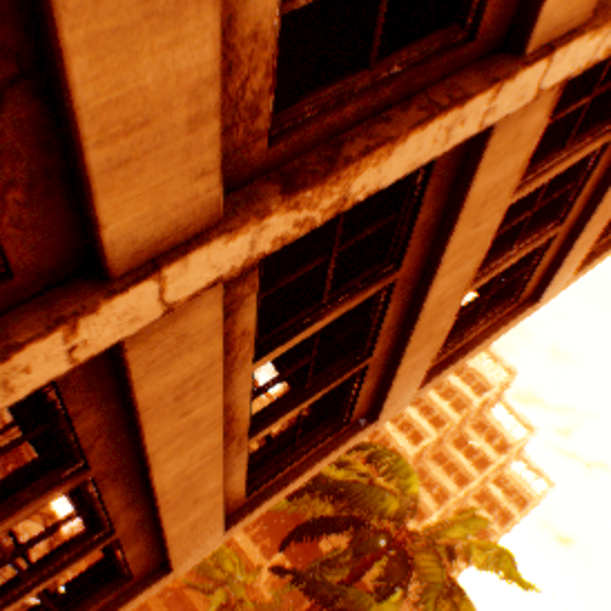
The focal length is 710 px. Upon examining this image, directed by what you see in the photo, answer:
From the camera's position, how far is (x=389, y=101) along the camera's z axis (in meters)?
4.25

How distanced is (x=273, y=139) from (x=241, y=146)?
0.86ft

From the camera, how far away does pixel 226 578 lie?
35.8 meters

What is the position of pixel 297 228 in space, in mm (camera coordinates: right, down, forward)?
(-62, -423, 4098)

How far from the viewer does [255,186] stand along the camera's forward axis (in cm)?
385

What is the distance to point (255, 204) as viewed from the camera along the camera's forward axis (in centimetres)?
377

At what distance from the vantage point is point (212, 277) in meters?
3.84

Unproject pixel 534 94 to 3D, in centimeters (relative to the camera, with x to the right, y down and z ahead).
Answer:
(151, -140, 504)

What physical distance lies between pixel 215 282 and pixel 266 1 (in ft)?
4.75

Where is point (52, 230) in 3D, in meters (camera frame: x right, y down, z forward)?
(-1.12, -0.32, 3.07)

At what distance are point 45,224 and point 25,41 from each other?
836mm

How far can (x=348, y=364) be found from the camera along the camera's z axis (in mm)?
7158

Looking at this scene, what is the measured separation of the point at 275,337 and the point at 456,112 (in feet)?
6.93

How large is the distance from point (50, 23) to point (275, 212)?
171cm

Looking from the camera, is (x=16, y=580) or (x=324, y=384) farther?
(x=324, y=384)

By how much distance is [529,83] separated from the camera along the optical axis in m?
4.87

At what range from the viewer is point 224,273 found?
3.88 m

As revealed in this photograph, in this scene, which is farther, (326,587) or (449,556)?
(449,556)

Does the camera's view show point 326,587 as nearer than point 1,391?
No

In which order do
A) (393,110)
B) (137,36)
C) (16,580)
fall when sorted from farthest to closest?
(16,580), (393,110), (137,36)

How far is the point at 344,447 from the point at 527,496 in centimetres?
7467

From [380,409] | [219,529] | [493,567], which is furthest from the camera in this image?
[493,567]

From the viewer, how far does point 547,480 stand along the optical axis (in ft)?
257
